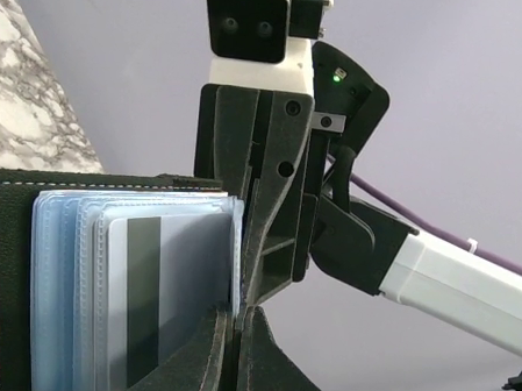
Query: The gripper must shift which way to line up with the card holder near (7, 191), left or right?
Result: Left
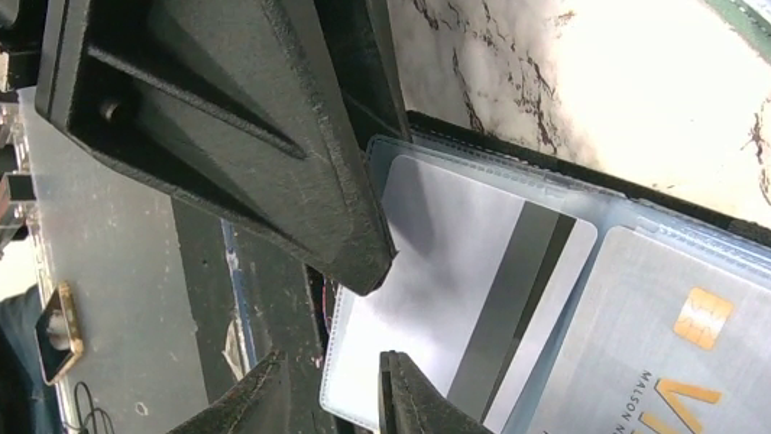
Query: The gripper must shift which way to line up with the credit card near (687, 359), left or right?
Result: Right
